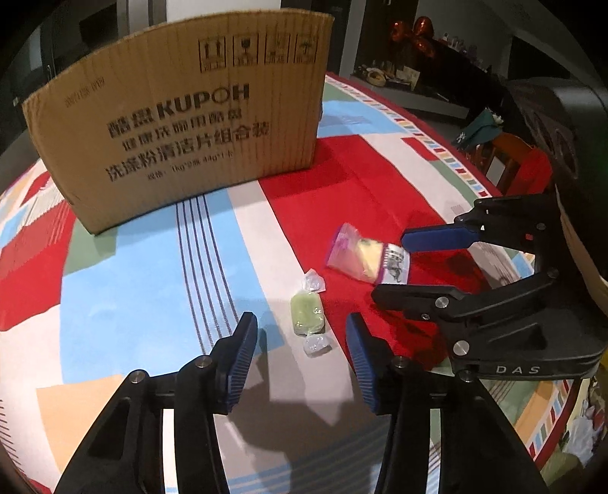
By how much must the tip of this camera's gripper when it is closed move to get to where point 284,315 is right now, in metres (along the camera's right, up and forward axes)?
(-0.010, -0.001, 0.012)

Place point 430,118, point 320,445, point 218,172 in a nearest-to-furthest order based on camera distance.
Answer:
point 320,445 → point 218,172 → point 430,118

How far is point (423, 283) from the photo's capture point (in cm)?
16.3

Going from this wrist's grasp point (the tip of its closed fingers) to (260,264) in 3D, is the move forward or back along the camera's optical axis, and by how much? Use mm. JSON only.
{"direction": "forward", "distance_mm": 30}

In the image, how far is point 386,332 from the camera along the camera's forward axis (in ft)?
0.46

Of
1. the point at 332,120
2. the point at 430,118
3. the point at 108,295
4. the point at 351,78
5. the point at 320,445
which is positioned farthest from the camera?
the point at 430,118

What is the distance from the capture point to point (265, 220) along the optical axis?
182mm

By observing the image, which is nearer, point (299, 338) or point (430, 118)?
point (299, 338)

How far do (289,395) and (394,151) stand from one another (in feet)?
0.97

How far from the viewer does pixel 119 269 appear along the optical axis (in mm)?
146

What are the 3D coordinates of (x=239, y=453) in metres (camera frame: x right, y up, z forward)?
(-0.035, -0.109, 0.093)

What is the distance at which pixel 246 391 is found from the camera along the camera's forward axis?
4.54 inches

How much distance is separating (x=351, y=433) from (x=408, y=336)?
0.241 feet

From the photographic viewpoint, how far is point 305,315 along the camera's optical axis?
134 millimetres

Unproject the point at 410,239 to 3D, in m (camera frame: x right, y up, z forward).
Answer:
(0.079, 0.013, 0.156)

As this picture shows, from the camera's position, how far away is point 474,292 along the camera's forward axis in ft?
0.53

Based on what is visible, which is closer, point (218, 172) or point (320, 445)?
point (320, 445)

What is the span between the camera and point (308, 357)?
5.11 inches

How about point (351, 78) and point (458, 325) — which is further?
point (351, 78)

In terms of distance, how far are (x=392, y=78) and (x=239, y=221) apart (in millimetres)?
2547

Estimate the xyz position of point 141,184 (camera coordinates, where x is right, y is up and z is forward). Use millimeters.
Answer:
(-128, 60, 149)

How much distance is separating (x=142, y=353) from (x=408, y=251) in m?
0.20

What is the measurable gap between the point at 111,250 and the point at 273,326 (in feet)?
0.51

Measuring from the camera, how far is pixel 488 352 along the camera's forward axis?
0.06 metres

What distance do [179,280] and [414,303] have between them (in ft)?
0.49

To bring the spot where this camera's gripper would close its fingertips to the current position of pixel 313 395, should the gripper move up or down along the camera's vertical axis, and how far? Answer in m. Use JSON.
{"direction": "down", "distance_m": 0.044}

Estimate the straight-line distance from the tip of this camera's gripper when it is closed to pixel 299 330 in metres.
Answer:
0.007
